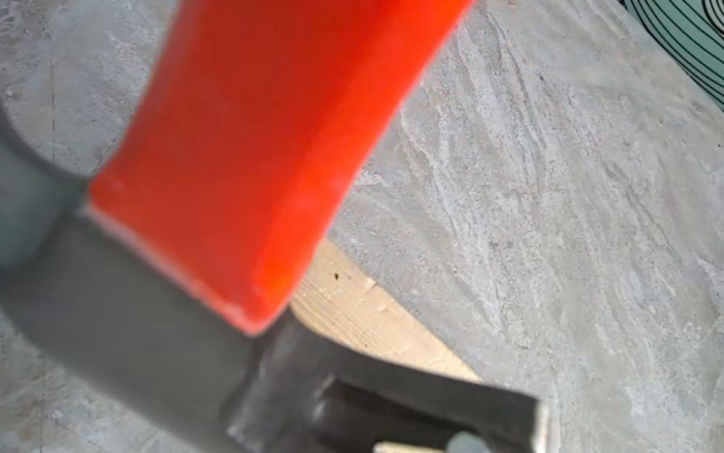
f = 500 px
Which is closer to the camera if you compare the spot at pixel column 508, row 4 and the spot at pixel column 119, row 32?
The spot at pixel column 119, row 32, it seems.
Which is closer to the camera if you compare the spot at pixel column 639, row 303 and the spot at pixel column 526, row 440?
The spot at pixel column 526, row 440, it seems.
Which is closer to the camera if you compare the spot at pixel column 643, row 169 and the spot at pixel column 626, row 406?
The spot at pixel column 626, row 406, it seems.
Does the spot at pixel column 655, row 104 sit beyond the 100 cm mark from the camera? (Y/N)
N
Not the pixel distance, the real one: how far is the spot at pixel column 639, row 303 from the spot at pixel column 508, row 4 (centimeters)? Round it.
That's roughly 27 cm.
